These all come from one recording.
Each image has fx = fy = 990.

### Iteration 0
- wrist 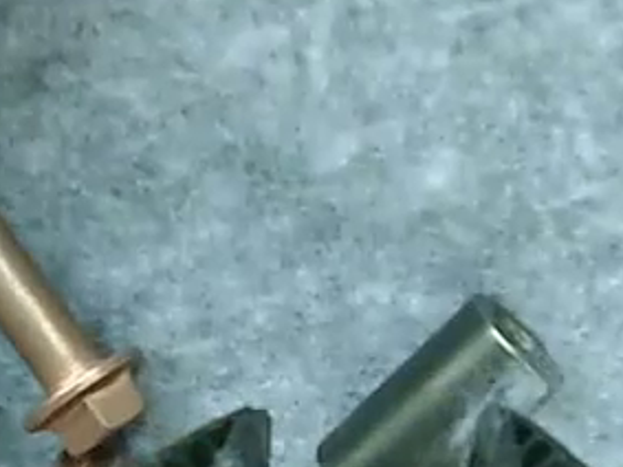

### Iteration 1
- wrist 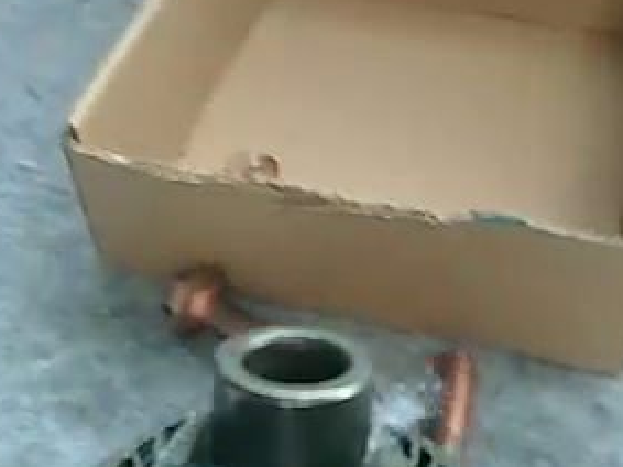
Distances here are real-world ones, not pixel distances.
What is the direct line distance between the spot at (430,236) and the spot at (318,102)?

4.4 in

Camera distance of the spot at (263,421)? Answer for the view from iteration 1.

4.2 in

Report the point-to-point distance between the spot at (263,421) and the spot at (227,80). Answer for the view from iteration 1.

10.0 in

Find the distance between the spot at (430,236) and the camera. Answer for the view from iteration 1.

9.4 in

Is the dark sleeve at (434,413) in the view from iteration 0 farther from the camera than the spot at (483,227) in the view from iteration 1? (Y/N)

N

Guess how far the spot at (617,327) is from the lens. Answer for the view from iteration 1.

9.7 in

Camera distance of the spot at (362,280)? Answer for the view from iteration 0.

5.9 in

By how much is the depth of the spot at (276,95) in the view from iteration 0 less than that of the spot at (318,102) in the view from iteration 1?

7.5 in

